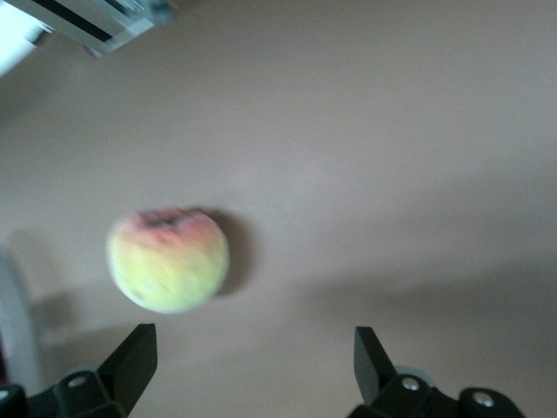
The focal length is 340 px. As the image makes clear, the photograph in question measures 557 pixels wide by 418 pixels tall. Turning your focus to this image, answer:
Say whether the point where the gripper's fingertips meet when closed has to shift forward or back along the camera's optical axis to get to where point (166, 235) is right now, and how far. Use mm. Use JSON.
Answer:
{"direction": "forward", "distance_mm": 52}

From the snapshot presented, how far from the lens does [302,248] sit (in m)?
0.26

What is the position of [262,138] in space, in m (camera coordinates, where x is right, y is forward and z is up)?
(-0.014, 0.265, 0.057)

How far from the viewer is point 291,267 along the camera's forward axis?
259 mm

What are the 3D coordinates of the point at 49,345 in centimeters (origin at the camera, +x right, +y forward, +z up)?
(-22.6, 32.5, -13.1)

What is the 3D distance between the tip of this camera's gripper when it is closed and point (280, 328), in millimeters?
104

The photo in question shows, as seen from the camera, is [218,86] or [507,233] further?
[218,86]

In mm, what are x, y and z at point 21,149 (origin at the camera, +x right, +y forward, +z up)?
(-259, 333, 61)

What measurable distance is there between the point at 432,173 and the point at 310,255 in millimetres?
104

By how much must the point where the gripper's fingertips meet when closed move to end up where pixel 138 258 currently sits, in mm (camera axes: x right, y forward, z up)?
(-79, 48, 30)

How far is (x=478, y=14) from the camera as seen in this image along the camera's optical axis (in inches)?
8.72

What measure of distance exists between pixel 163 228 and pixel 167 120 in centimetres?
11.4

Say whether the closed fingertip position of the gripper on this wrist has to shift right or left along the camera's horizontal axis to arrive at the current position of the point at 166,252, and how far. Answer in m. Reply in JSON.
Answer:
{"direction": "left", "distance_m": 0.061}

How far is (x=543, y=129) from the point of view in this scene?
0.695 feet

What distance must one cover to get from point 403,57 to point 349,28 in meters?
0.05

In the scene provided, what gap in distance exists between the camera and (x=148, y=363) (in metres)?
0.14

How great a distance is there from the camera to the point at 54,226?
0.32 m

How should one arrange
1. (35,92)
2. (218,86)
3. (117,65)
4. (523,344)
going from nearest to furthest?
1. (523,344)
2. (218,86)
3. (117,65)
4. (35,92)

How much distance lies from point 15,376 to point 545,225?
48.1 centimetres

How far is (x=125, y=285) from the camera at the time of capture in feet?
0.73

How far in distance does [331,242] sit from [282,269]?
0.143 feet

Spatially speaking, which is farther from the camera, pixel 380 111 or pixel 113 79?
pixel 113 79

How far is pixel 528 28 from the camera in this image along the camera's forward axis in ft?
0.70

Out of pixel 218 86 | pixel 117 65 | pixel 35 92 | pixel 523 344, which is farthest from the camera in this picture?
pixel 35 92

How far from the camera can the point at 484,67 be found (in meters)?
0.22

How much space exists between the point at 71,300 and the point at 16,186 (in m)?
0.13
